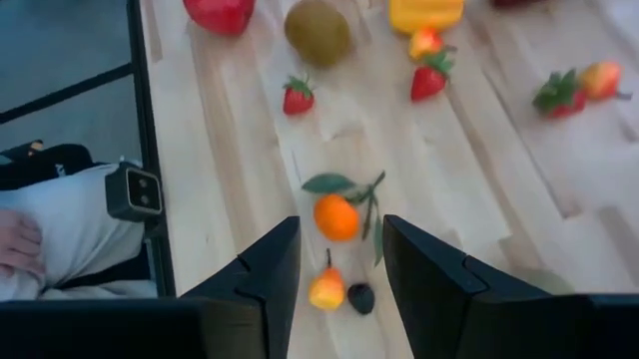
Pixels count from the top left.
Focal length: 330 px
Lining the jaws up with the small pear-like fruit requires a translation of 0.00 metres left and 0.13 metres down.
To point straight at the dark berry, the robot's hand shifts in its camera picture down.
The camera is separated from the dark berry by 0.27 metres.
